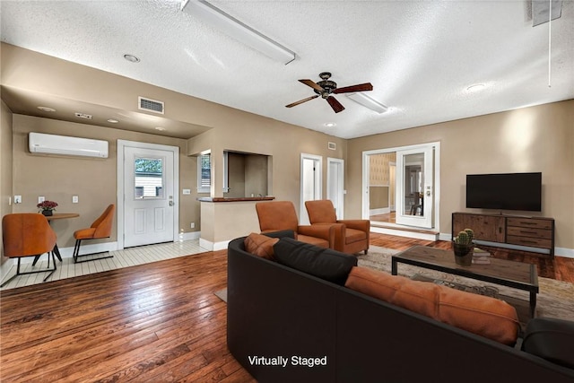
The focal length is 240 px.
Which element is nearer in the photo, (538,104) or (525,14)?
(525,14)

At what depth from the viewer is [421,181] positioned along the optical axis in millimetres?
5879

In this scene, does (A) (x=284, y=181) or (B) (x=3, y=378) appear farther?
(A) (x=284, y=181)

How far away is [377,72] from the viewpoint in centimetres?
319

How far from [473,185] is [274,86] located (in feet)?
14.8

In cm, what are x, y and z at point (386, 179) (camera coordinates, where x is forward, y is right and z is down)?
(934, 394, -46)

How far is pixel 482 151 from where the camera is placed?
495 cm

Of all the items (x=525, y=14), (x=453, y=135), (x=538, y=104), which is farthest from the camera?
(x=453, y=135)

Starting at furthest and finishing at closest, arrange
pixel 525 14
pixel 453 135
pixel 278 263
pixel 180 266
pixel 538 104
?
1. pixel 453 135
2. pixel 538 104
3. pixel 180 266
4. pixel 525 14
5. pixel 278 263

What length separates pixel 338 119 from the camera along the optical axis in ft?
17.4

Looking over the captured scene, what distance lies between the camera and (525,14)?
83.8 inches

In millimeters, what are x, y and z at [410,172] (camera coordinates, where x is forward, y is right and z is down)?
(6098, 3196, -488)

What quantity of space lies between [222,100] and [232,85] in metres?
0.67

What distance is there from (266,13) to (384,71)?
1786mm

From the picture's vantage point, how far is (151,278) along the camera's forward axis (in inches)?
122

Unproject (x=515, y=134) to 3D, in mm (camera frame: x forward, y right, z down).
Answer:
(4566, 4430, -1097)

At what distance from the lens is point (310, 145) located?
6.24 metres

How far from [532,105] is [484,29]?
329cm

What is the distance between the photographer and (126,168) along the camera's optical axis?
4.53 metres

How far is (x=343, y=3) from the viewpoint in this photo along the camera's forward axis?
80.5 inches

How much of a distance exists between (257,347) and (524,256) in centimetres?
511

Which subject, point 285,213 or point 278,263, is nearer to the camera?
point 278,263

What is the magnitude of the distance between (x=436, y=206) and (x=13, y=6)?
23.5 feet
